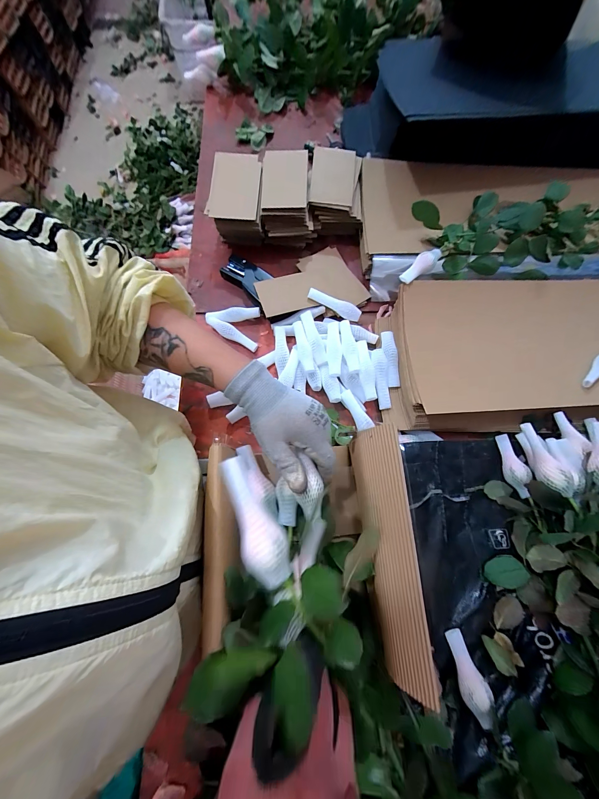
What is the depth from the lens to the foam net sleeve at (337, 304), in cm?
50.4
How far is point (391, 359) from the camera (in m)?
0.470
